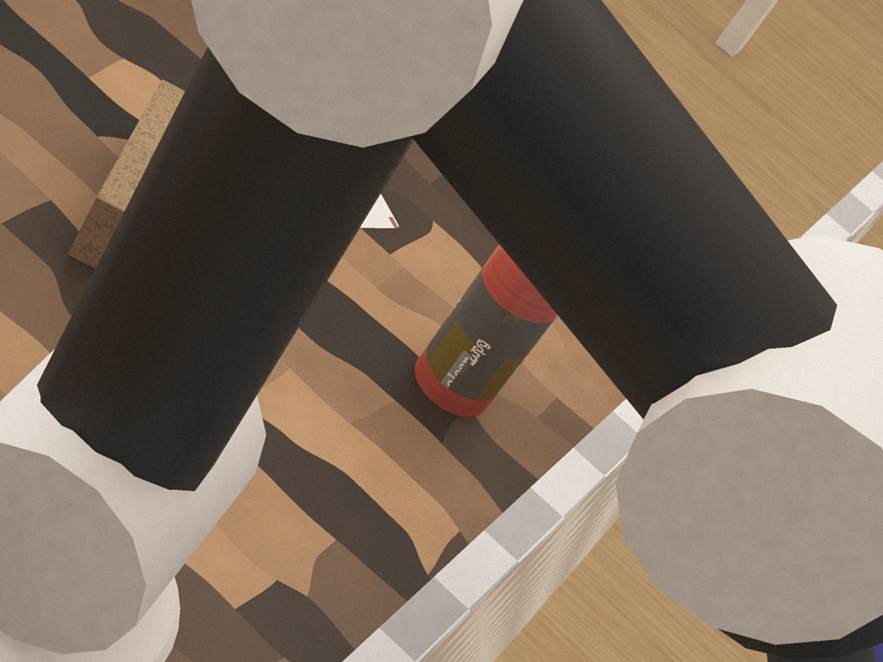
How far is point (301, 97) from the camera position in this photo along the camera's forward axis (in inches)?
24.25

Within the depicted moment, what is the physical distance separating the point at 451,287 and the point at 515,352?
125mm

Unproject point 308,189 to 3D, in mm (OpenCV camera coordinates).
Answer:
(-46, -49, 660)

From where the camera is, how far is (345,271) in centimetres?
116.4

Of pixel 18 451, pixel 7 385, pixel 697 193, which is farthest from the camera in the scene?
pixel 7 385

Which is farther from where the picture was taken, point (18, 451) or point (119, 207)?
point (119, 207)

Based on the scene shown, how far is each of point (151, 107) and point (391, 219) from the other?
7.40 inches

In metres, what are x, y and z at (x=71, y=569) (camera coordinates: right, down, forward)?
(-0.147, 0.095, 0.763)

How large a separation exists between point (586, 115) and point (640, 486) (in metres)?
0.130

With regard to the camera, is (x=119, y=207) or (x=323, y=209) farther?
(x=119, y=207)

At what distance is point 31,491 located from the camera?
2.459 ft

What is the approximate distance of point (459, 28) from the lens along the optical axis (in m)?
0.584

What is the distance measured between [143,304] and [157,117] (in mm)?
412

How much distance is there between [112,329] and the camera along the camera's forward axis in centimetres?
71.9

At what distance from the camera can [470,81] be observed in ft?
1.940

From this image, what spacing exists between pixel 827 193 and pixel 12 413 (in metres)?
2.671

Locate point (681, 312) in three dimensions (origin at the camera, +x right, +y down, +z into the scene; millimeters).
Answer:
(80, -6, 635)

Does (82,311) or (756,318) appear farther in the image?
(82,311)

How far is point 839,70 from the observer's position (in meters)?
3.648

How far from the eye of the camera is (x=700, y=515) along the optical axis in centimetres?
65.3

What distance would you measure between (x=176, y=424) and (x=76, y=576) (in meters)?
0.080

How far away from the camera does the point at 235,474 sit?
2.687 ft

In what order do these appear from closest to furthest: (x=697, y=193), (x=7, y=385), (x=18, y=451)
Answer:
1. (x=697, y=193)
2. (x=18, y=451)
3. (x=7, y=385)
